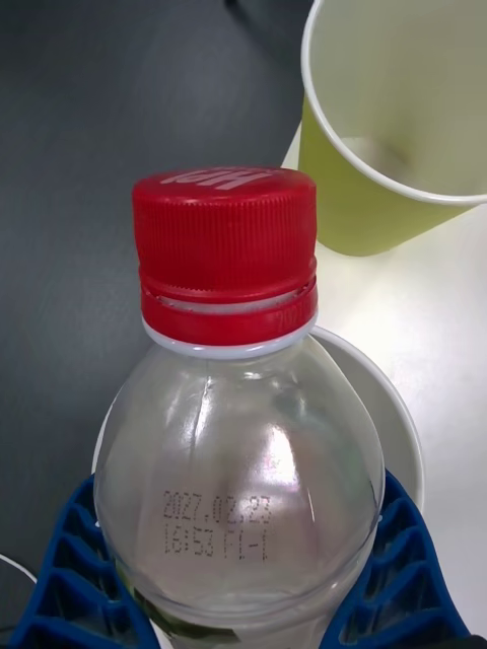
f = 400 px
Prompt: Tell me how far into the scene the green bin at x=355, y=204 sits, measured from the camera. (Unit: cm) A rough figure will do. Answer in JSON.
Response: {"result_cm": 33}

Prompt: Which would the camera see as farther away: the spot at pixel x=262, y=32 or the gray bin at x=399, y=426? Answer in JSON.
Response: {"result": "spot at pixel x=262, y=32"}

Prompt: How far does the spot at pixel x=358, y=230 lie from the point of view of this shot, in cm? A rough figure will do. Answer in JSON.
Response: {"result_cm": 39}

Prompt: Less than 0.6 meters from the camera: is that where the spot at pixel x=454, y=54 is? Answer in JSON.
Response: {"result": true}

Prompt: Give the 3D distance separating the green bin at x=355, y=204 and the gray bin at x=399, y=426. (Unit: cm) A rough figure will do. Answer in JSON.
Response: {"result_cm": 18}

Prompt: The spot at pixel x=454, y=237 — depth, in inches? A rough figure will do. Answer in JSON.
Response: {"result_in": 20}

